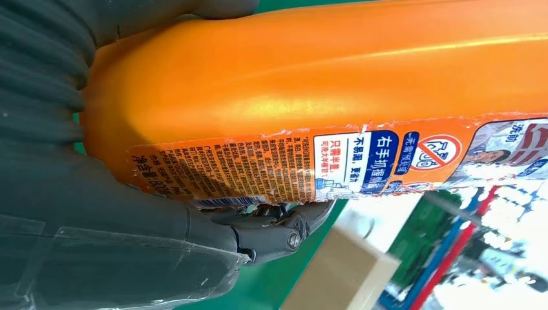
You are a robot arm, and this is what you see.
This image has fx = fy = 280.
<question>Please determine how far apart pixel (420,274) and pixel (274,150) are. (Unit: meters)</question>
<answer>1.76 meters</answer>
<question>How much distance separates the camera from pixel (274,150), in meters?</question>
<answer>0.11 meters</answer>
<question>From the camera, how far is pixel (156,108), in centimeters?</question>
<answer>10 centimeters</answer>
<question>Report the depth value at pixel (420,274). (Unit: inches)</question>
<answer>60 inches</answer>
